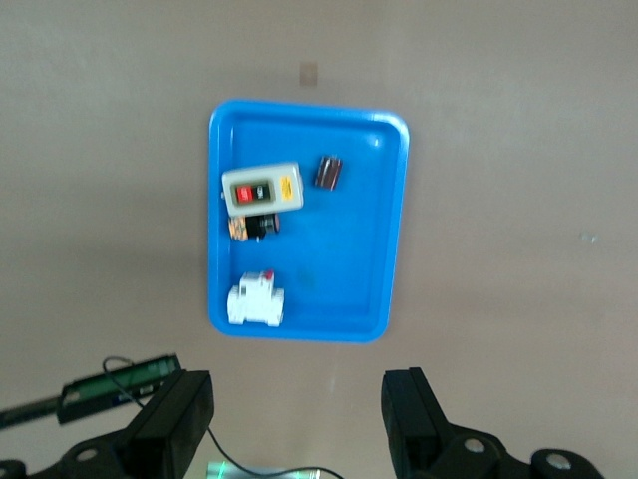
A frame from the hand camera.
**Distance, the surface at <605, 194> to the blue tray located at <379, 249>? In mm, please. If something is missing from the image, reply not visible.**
343

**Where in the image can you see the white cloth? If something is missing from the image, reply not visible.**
not visible

